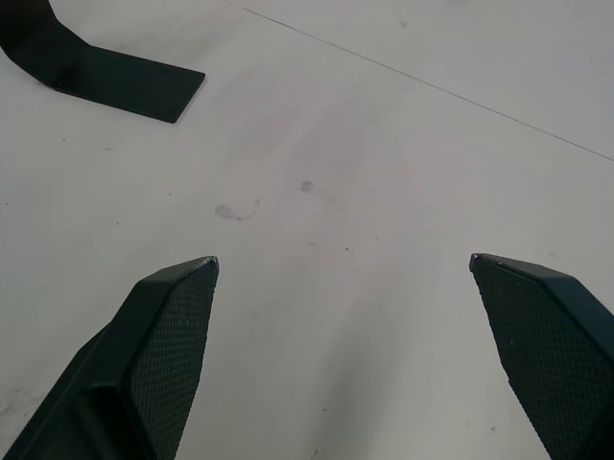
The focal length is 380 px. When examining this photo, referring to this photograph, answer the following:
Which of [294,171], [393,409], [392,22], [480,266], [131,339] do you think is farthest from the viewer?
[392,22]

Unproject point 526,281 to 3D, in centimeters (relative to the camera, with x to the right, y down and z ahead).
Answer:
(4.5, 1.1, 7.8)

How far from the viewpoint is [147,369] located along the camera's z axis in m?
0.06

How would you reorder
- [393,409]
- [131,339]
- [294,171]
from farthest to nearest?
[294,171]
[393,409]
[131,339]

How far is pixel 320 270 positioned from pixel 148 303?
144 millimetres

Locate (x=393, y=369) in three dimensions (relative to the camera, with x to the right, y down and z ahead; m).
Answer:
(0.040, 0.066, 0.177)

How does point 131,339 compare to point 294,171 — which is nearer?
point 131,339

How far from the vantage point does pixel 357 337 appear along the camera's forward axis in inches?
7.33

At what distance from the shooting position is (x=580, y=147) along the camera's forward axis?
292 millimetres

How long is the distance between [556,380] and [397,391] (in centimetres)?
11.3

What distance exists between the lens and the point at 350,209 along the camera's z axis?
0.24 metres

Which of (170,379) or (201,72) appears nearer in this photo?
(170,379)

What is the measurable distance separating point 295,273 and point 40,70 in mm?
237

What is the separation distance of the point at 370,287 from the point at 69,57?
27.6 centimetres

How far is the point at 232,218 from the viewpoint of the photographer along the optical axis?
224 mm

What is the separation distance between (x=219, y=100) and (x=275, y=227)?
11.9 cm

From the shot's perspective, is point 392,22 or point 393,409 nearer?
point 393,409

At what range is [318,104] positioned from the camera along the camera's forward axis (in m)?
0.29

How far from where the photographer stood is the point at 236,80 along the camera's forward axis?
29.2 centimetres

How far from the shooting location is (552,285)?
2.86 inches

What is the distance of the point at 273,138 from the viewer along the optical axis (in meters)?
0.26

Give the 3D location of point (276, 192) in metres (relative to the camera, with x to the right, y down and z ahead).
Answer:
(-0.020, -0.023, 0.238)

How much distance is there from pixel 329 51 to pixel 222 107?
0.12 metres
